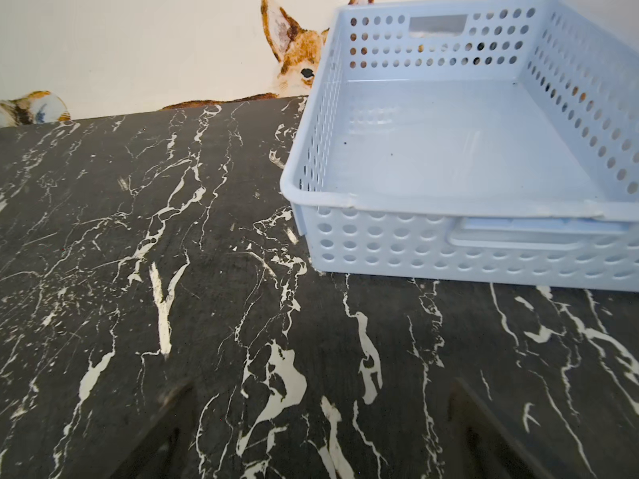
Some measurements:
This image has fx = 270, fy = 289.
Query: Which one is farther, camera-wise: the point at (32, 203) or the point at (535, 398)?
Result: The point at (32, 203)
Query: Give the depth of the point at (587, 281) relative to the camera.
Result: About 16.6 centimeters
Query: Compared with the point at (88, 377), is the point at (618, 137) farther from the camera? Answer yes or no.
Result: Yes
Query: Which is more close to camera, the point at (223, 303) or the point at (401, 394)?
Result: The point at (401, 394)
